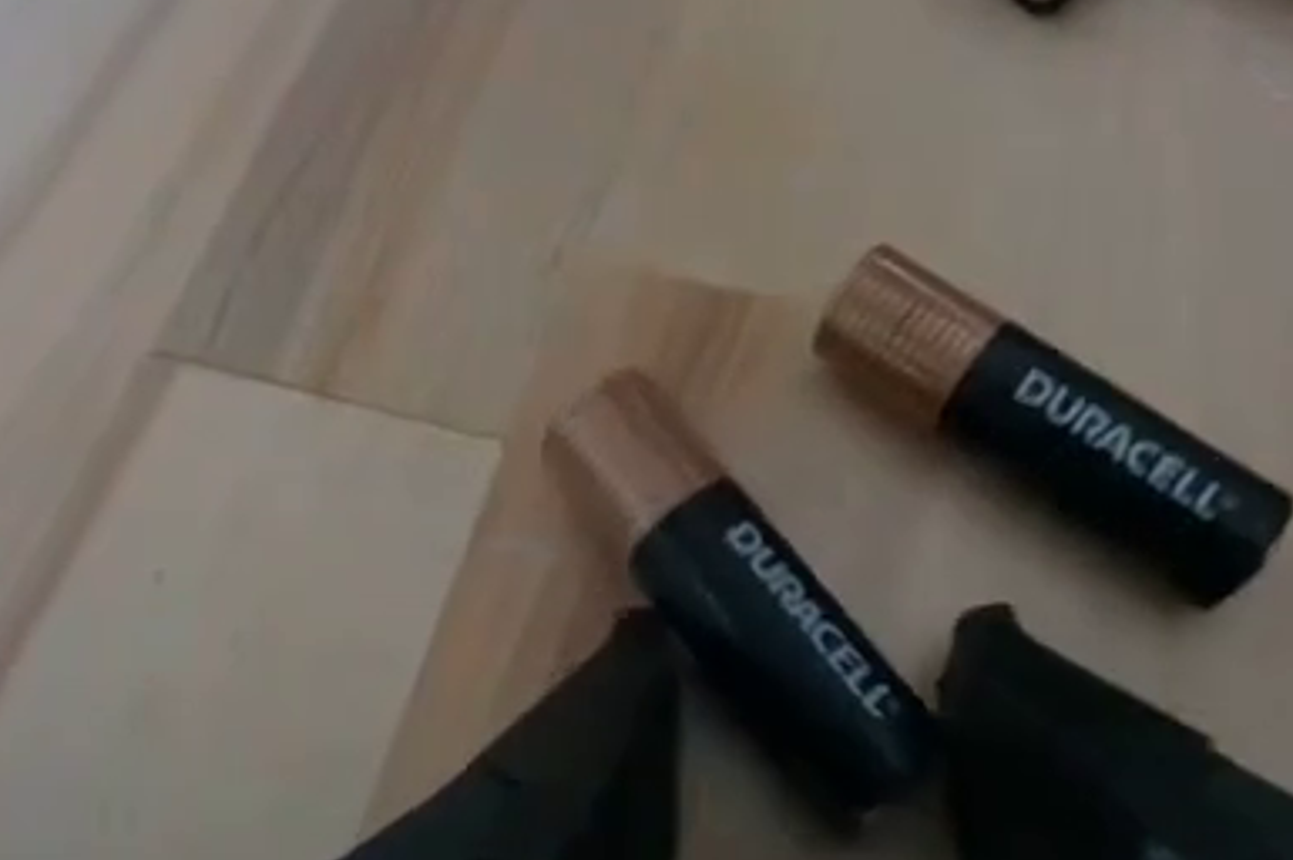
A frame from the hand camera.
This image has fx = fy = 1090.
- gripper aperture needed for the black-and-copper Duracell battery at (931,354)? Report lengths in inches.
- 0.5 inches
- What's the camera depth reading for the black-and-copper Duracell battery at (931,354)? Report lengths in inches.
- 4.0 inches
